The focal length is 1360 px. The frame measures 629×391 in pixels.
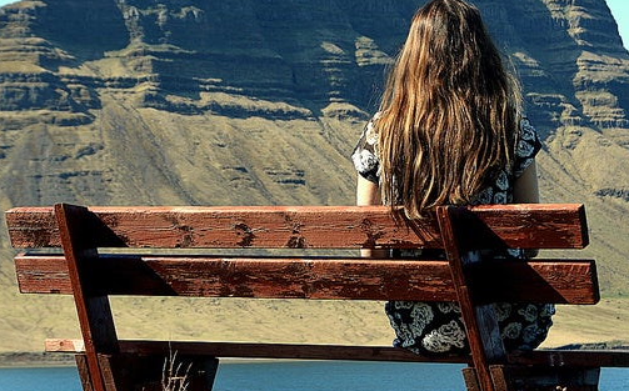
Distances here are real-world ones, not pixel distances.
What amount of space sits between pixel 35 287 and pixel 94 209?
613 mm

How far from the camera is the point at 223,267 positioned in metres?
5.90

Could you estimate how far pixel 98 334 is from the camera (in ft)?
20.6

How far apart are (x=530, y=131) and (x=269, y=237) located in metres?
1.26

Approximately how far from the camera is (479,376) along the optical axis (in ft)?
18.7

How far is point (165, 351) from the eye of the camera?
641 cm

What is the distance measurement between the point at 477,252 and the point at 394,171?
1.71 feet

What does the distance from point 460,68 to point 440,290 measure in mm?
1003

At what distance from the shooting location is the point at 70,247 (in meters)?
6.07

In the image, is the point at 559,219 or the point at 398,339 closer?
the point at 559,219

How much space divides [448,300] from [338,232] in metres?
0.54

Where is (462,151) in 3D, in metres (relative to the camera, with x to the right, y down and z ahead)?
(0.63, -0.19, 5.78)

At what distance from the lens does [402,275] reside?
18.4ft

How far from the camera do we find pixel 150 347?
20.9 ft

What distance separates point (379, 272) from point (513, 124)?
2.95 ft

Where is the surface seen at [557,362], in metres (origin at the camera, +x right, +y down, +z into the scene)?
(1.05, 0.73, 5.85)

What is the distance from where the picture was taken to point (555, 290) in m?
5.35

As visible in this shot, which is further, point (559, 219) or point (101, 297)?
point (101, 297)

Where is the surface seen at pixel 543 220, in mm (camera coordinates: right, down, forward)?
(883, 97, 5216)

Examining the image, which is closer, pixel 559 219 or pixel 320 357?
pixel 559 219

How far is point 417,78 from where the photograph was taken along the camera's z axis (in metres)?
5.90
